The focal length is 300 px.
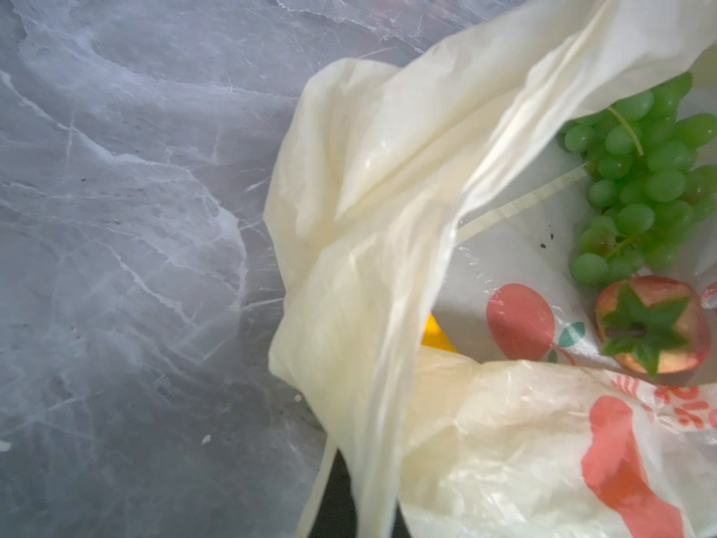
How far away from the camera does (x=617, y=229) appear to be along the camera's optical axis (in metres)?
0.20

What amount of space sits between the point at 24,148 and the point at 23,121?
1.6 centimetres

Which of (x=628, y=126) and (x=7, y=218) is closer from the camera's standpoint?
(x=7, y=218)

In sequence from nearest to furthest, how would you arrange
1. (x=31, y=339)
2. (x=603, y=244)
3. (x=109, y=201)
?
(x=31, y=339) → (x=109, y=201) → (x=603, y=244)

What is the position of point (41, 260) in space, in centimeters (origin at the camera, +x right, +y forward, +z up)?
(-13.9, 13.4, 0.4)

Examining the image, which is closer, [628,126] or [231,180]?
[231,180]

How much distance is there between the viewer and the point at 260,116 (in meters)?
0.18

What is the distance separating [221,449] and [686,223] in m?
0.27

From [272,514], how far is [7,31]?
26.7 centimetres

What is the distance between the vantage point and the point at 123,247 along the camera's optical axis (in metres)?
0.14

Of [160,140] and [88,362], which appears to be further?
[160,140]

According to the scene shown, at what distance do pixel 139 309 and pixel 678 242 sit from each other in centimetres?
29.4

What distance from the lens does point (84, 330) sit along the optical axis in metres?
0.13

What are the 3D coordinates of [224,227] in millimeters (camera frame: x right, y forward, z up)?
(-69, 156, 20)

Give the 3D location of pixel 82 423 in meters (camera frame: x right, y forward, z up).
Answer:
(-0.108, 0.119, -0.057)

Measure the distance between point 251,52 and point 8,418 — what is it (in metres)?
0.21

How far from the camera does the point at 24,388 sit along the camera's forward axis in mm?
118

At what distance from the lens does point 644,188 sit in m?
0.19

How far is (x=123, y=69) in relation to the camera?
17.3 cm

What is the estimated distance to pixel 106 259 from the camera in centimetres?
13.9

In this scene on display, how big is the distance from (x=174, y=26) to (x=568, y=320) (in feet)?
0.98

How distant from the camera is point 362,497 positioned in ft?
0.22

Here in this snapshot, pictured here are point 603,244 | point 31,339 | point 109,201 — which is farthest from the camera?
point 603,244
